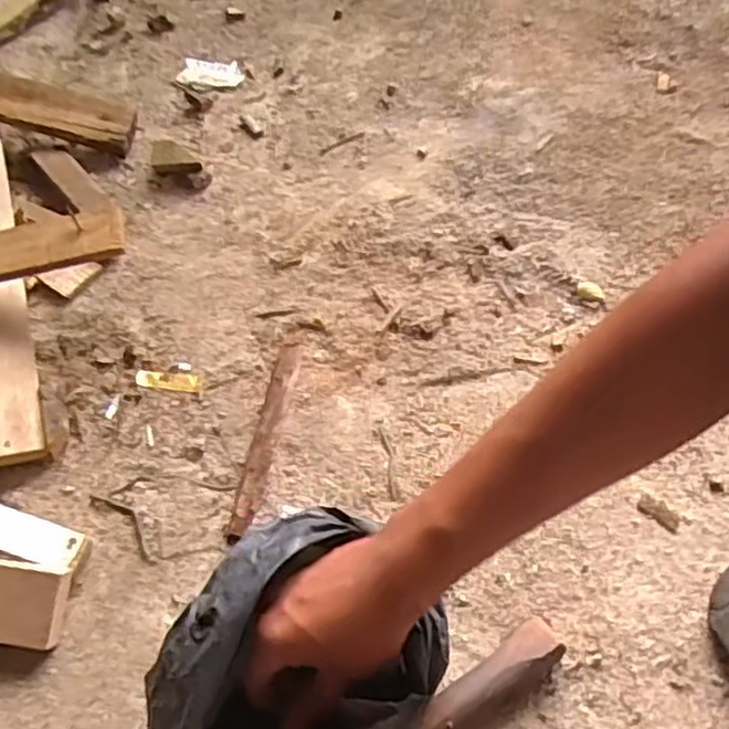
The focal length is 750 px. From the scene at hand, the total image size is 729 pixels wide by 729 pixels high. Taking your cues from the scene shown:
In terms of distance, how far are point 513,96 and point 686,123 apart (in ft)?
0.603

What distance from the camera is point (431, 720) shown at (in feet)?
1.499

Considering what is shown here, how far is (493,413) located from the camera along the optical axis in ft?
1.962

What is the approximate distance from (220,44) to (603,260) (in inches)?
20.47

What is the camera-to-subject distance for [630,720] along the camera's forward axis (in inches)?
18.64

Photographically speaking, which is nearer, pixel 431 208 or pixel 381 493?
pixel 381 493

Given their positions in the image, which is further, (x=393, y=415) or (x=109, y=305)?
(x=109, y=305)

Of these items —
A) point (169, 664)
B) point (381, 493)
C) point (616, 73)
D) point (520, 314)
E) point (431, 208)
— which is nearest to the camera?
point (169, 664)

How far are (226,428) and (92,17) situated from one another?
0.598 m

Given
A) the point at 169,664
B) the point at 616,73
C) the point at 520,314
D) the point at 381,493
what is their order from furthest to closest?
the point at 616,73
the point at 520,314
the point at 381,493
the point at 169,664

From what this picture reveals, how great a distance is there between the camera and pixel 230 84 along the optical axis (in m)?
0.844

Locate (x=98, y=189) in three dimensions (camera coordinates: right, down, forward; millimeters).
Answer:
(-256, -170, 740)

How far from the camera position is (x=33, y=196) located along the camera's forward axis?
29.21 inches

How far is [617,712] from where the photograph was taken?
1.562ft

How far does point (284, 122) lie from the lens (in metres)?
0.803

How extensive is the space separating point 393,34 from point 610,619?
0.680 meters

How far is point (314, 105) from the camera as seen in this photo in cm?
81.2

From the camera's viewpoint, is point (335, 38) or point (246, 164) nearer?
point (246, 164)

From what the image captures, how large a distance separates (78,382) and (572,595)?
429 millimetres

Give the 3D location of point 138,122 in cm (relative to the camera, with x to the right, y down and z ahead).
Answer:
(-24.1, -26.0, 81.6)

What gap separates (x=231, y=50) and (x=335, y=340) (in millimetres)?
432

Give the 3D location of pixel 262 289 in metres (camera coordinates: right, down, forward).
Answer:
(-0.091, -0.067, 0.679)

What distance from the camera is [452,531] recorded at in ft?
1.281
